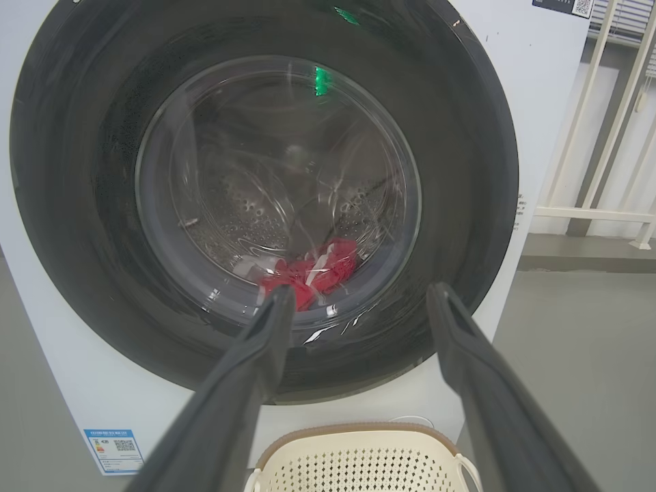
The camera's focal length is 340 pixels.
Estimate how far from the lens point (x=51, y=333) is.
40.7 centimeters

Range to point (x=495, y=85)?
26.9 centimeters

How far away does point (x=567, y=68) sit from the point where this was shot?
30.8 centimeters

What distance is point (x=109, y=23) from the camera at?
25.3 centimeters

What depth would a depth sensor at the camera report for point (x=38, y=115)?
27.7 centimeters

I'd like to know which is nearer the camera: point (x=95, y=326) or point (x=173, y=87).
point (x=173, y=87)

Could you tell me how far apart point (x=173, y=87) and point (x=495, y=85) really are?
28.5 centimeters

